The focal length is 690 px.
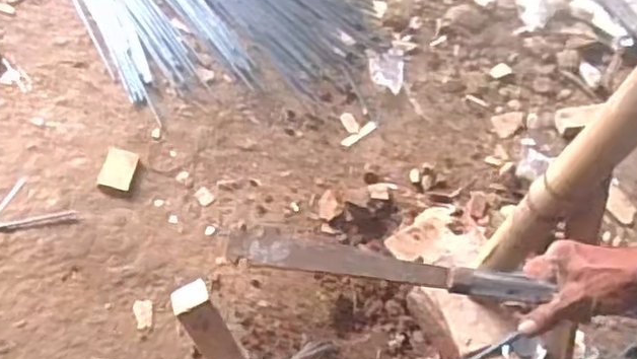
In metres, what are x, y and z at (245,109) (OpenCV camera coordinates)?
(-0.183, -0.173, 1.731)

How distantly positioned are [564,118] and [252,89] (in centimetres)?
83.5

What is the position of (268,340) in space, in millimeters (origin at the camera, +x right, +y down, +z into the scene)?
(-105, 335, 1401)

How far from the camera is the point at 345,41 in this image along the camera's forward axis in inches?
73.25

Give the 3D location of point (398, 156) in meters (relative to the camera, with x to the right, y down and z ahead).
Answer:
(0.196, -0.054, 1.718)

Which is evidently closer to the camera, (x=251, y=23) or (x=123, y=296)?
(x=123, y=296)

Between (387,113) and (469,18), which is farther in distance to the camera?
(469,18)

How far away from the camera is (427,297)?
149.1 cm

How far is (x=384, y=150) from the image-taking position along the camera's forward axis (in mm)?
1722

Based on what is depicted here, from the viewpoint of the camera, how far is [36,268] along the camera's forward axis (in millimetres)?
1433

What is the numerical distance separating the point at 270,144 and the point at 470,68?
623 mm

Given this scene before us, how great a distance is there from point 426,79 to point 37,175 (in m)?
1.007

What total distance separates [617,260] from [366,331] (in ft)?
2.936

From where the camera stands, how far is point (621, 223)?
1766mm

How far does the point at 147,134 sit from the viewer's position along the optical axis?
1627 millimetres

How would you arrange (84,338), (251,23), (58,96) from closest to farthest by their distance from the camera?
(84,338), (58,96), (251,23)

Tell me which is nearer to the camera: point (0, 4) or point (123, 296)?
point (123, 296)

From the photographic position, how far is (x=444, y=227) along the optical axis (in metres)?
1.542

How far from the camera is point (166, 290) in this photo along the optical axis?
4.696 feet

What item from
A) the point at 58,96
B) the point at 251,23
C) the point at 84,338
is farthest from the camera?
the point at 251,23

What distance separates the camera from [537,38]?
203.2 cm

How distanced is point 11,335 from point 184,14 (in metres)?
0.932

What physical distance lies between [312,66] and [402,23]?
31.3cm
